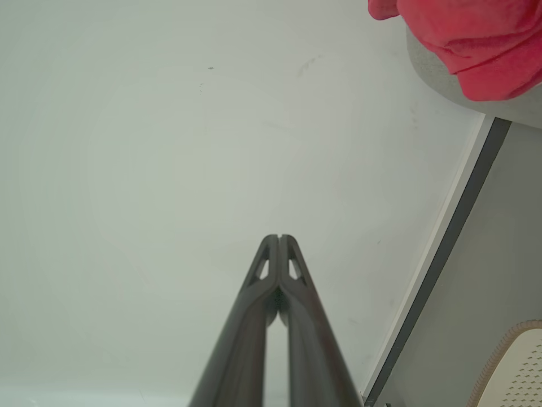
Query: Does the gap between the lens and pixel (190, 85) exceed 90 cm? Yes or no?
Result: No.
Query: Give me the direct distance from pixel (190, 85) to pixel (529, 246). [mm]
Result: ~690 mm.
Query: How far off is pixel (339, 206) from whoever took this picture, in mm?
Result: ~615 mm.
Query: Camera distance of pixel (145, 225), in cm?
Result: ~62.4 cm.
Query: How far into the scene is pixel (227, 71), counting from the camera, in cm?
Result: ~50.2 cm.
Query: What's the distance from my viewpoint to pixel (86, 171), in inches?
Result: ~22.4 in.
